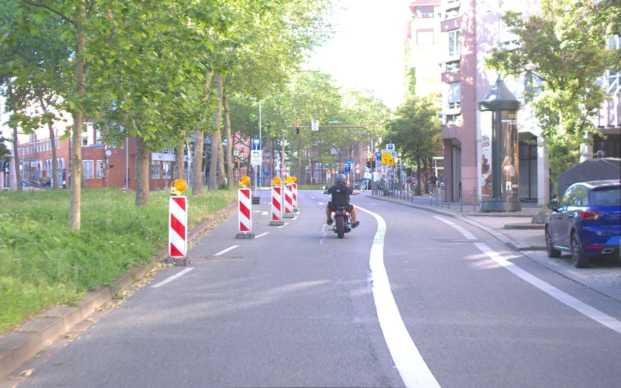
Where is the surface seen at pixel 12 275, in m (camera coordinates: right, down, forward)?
(-3.16, 0.91, 11.83)

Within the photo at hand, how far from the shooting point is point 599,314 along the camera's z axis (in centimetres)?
1270

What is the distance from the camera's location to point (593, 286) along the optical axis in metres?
15.9

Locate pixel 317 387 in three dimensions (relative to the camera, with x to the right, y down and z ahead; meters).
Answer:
(0.06, 1.42, 8.03)

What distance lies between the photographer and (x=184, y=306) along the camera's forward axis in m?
12.8

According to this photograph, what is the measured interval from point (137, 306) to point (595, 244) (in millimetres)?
8446

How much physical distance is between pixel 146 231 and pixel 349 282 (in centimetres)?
571

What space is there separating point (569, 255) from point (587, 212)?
2.47 m

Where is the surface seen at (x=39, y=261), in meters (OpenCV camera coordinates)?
(-2.97, 0.79, 12.23)

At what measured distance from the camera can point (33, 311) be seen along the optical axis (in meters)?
10.3

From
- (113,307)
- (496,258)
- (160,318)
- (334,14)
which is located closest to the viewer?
(160,318)

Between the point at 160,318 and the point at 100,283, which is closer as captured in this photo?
the point at 160,318

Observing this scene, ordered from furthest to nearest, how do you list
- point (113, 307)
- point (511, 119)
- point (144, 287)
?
point (511, 119), point (144, 287), point (113, 307)

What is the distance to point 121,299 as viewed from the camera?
13.4 meters

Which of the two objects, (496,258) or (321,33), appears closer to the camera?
(496,258)

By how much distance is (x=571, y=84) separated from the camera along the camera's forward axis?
3263 centimetres

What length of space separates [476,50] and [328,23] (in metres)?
7.99

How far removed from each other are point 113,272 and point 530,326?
17.9 ft

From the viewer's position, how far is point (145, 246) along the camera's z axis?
1691 cm

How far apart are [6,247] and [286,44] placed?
43.0 m

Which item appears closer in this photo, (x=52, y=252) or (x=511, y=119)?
(x=52, y=252)

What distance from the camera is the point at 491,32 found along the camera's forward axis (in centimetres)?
5476

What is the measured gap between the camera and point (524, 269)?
18593 millimetres
